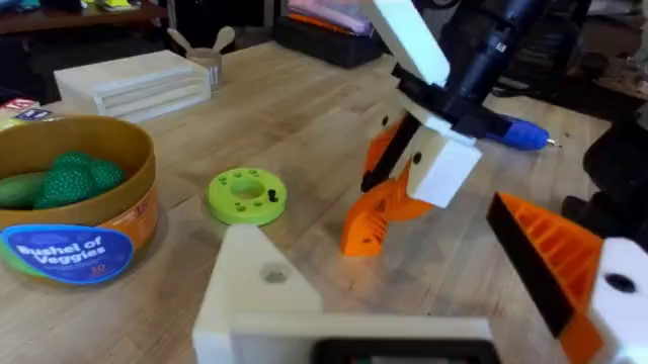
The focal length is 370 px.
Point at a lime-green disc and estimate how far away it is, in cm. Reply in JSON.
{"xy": [246, 191], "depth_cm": 43.4}
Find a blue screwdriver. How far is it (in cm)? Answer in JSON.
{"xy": [528, 137], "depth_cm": 60.4}
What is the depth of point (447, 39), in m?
0.289
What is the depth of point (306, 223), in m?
0.414
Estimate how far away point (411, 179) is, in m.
0.295
